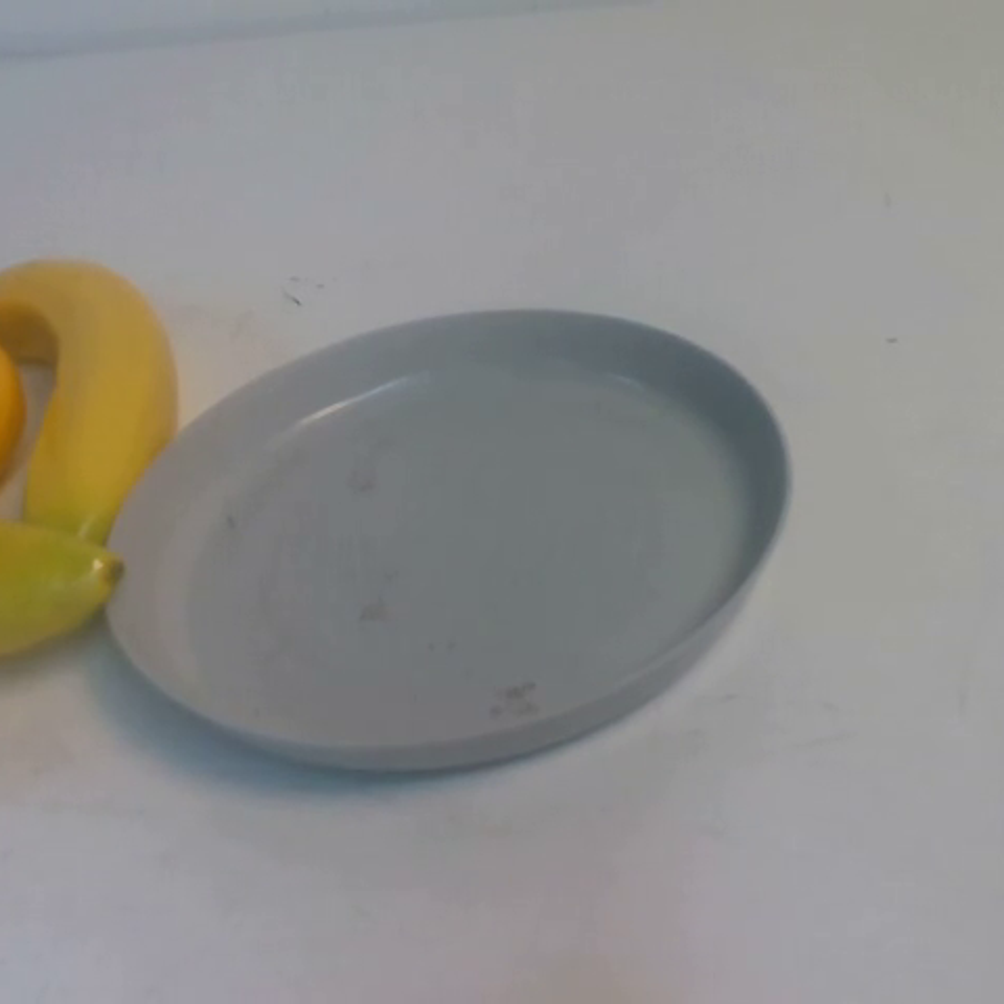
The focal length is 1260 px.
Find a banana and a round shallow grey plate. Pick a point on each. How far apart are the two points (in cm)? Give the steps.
Banana: pixel (44, 580), depth ≈ 32.5 cm
Round shallow grey plate: pixel (448, 542), depth ≈ 36.2 cm
Gap in the image plane ≈ 9.7 cm
Depth gap = 36.2 − 32.5 = 3.7 cm
Straight-line distance = √(gap in the image plane² + depth gap²) = √(9.7² + 3.7²) = 10.4 cm
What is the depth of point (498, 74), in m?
0.652
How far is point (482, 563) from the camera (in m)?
0.353
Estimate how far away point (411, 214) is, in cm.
53.6
